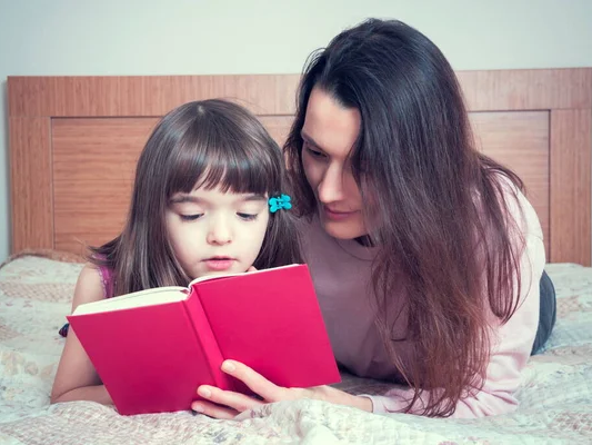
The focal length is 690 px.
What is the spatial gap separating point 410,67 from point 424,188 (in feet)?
0.63

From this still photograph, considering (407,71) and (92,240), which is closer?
(407,71)

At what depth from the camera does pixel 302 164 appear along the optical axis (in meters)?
1.31

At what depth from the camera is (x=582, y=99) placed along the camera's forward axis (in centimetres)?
264

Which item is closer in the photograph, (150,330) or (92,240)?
(150,330)

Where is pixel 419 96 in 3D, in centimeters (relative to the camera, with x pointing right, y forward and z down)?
(19, 107, -20)

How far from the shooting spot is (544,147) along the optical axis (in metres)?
2.67

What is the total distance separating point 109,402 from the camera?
1100 millimetres

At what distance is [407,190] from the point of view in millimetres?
1072

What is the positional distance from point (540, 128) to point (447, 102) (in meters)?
1.71

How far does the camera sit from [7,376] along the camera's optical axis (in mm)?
1322

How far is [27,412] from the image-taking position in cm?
103

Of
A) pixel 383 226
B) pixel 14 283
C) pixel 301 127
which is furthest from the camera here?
pixel 14 283

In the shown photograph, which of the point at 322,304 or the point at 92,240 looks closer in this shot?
the point at 322,304

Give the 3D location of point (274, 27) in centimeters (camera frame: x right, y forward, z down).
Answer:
(-8, 265, -75)

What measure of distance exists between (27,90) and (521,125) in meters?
1.89

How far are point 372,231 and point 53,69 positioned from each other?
1991mm

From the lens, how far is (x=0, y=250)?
2.75 m

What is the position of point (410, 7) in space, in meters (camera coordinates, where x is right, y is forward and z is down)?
(0.44, 2.64, -0.82)

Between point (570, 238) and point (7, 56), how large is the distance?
230cm

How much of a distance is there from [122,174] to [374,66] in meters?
1.75

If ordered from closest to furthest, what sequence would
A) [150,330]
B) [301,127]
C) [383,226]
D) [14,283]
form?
[150,330], [383,226], [301,127], [14,283]

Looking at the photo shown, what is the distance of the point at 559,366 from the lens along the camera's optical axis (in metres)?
1.38
